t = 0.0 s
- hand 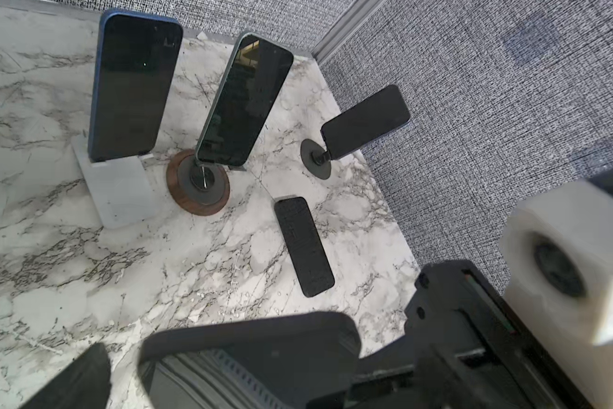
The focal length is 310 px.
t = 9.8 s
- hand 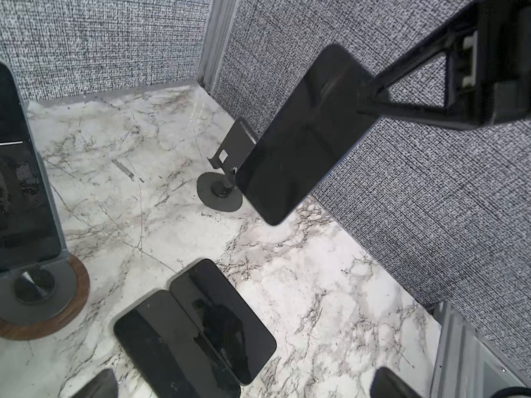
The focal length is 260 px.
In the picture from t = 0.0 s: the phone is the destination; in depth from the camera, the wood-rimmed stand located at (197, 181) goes closer
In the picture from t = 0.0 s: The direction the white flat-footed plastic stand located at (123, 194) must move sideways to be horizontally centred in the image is right.
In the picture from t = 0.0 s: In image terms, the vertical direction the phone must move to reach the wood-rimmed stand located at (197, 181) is down.
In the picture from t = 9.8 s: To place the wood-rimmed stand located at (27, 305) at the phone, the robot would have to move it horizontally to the right in the image.
